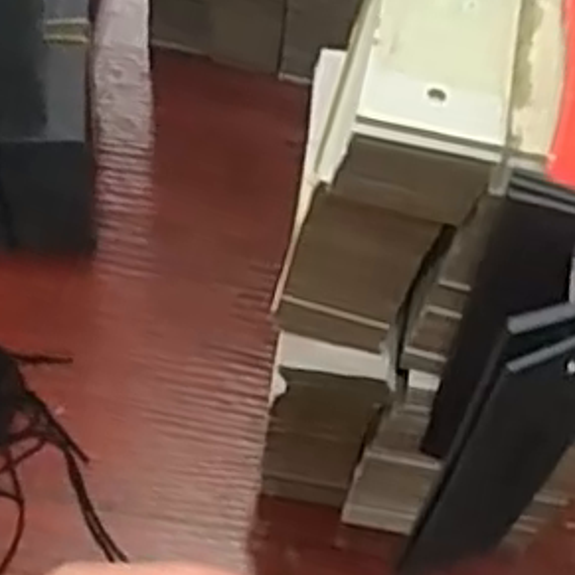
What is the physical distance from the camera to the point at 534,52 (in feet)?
0.853

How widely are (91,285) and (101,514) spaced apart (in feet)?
0.347

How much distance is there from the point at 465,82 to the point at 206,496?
0.732 ft

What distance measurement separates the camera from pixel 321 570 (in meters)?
0.411

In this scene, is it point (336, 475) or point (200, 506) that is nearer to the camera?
point (336, 475)

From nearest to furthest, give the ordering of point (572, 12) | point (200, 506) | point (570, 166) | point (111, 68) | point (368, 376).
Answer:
1. point (570, 166)
2. point (572, 12)
3. point (368, 376)
4. point (200, 506)
5. point (111, 68)

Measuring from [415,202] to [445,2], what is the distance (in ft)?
0.156

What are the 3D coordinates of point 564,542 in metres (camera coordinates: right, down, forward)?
(0.101, 0.093, 0.422)

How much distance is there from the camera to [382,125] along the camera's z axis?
24.4 centimetres

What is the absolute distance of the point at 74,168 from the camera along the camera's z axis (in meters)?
0.474

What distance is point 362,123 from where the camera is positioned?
9.59 inches

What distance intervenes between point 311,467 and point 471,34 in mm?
172

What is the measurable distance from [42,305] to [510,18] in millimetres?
259

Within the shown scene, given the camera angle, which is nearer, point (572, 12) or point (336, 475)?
point (572, 12)

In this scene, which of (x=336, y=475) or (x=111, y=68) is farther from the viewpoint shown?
(x=111, y=68)

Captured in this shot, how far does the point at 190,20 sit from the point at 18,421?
0.210 metres

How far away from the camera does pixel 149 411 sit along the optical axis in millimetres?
445

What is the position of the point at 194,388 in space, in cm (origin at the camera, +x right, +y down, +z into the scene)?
(-3.7, 4.0, 45.6)

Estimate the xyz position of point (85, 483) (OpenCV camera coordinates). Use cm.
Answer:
(-7.5, 7.2, 41.9)

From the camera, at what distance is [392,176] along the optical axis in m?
0.256

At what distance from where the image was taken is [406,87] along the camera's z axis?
24.9 centimetres

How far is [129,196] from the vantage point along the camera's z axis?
0.503 m

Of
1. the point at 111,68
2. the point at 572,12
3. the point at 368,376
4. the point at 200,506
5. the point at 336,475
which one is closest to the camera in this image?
the point at 572,12
